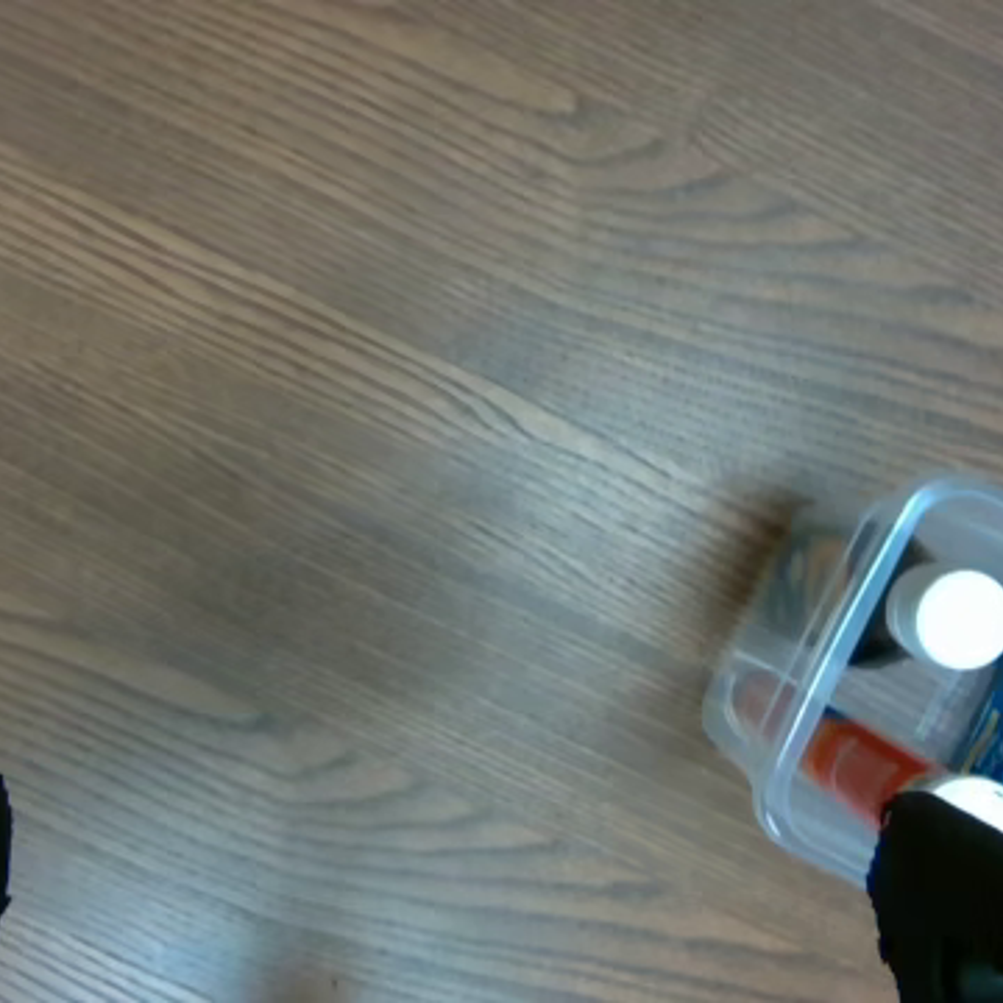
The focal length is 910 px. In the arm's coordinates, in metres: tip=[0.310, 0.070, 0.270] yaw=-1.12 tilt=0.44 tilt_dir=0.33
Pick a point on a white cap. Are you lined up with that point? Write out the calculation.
White cap: at (951, 611)
Where the gripper would land: (399, 576)
Error right in the picture ≈ 0.161 m
Error up in the picture ≈ 0.001 m
Picture right, in the arm's axes = (cos(yaw), sin(yaw)) = (cos(-1.12), sin(-1.12)) = (0.436, -0.900)
Picture up, in the arm's axes = (-sin(yaw), cos(yaw)) = (0.900, 0.436)
Move = error right · picture right + error up · picture up = 0.161 · (0.436, -0.900) + 0.001 · (0.900, 0.436) = (0.071, -0.144) m
Target = tip + move = (0.310, 0.070) + (0.071, -0.144) = (0.381, -0.074) m
Distance to move = √(0.071² + (-0.144)²) = 0.161 m
Lined up (within 0.02 m)? 0.161 ≥ 0.02, so no
